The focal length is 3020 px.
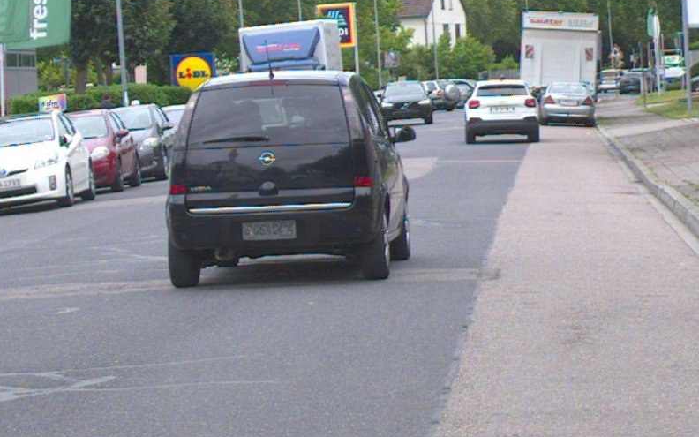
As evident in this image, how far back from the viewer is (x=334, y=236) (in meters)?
22.0

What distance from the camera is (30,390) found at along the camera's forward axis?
15357 mm

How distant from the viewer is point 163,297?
22087 mm

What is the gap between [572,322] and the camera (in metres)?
19.0

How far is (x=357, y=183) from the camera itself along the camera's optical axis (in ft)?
72.3

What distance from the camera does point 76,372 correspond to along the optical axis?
647 inches

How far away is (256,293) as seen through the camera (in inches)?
860

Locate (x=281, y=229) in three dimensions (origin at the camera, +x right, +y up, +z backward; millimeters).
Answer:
(-491, -84, -22006)

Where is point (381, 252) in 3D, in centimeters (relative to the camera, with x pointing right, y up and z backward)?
(24, -25, -2249)

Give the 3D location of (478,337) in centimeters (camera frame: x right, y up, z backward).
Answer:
(77, -70, -1798)

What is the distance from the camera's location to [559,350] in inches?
668

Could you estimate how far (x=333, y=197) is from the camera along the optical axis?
2201cm
